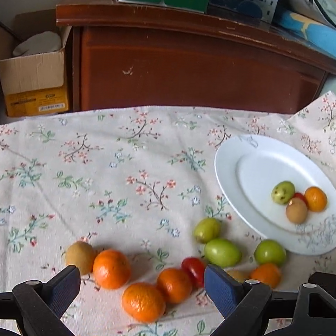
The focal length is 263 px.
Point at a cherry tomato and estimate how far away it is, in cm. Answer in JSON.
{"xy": [194, 269], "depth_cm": 21.5}
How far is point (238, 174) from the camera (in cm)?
31.4
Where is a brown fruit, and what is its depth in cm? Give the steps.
Location: (79, 257)
Edges: (65, 250), (93, 263)
Size in the image = sqrt((93 - 65)^2 + (263 - 250)^2) = 31 px
Real size ≈ 2.5 cm
Distance from the camera = focal length * real size / size in the image = 263 * 2.5 / 31 = 21.2 cm
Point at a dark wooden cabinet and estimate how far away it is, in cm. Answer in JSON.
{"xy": [195, 66], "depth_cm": 33.3}
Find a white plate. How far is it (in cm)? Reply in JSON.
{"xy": [230, 160], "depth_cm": 32.2}
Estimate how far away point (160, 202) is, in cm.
27.8
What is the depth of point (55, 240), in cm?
23.2
